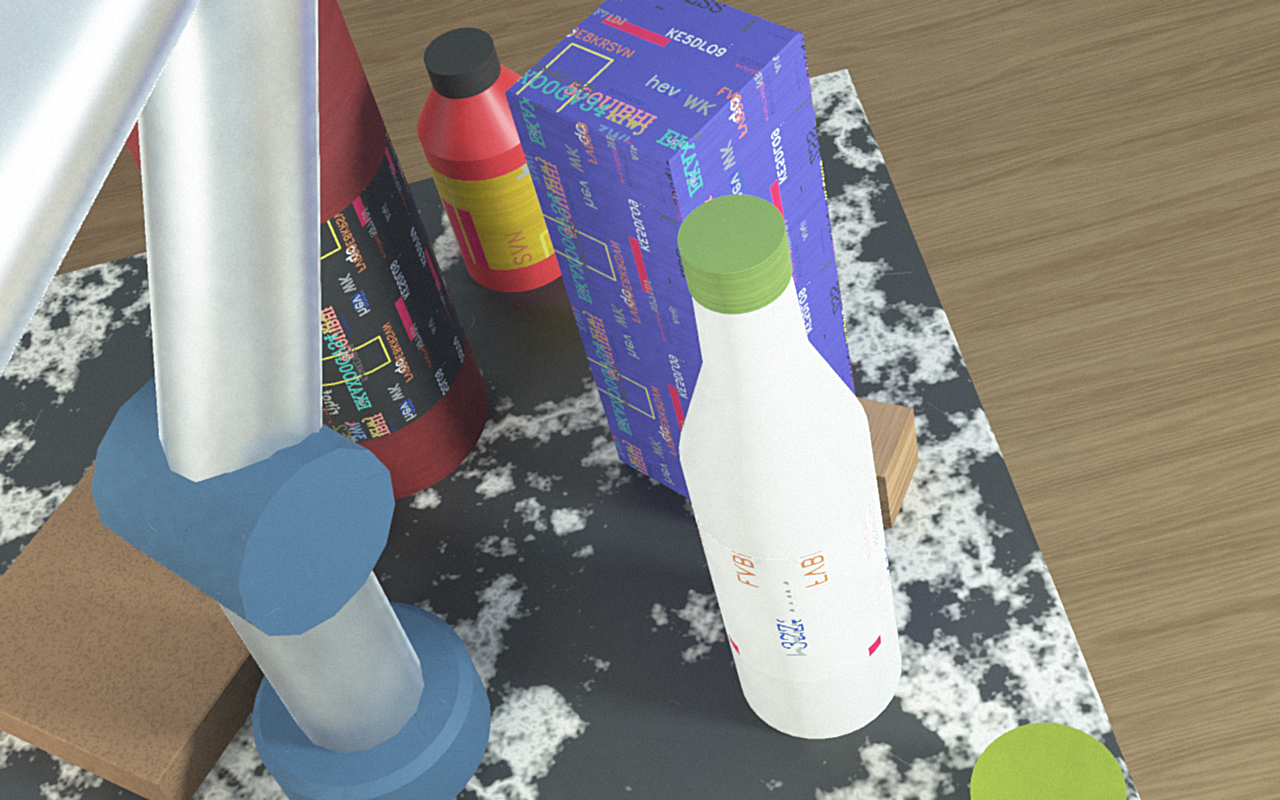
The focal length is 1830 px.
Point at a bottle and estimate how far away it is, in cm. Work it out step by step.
Pixel: (783, 486)
Opposite edges: (686, 479), (871, 452)
Size in pixels = √((871 − 686)² + (479 − 452)²) = 187 px
Actual size ≈ 5.8 cm
Distance = focal length × actual size / size in pixels = 1830 × 5.8 / 187 = 56.8 cm
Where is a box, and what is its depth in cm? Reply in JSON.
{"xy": [642, 164], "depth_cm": 57.9}
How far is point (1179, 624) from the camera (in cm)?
138.3
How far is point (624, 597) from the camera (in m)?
0.715
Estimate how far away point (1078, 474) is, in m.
1.486
